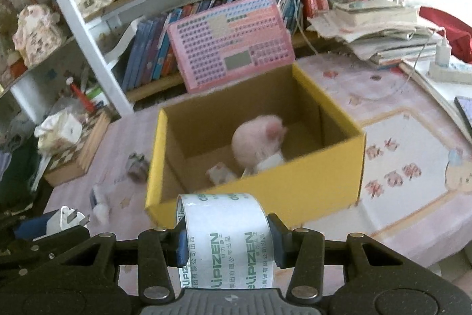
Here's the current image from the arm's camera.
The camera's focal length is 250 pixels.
(1) Width of the pink plush at [258, 139] greater than 20 cm? Write 1 for yes and 0 for no.
Solution: 0
(2) What's the depth to the yellow box at [319, 180]?
Solution: about 25.7 cm
(3) I'd like to know the distance between the tape roll at [230, 238] and the pink toy laptop at [241, 38].
Solution: about 64.0 cm
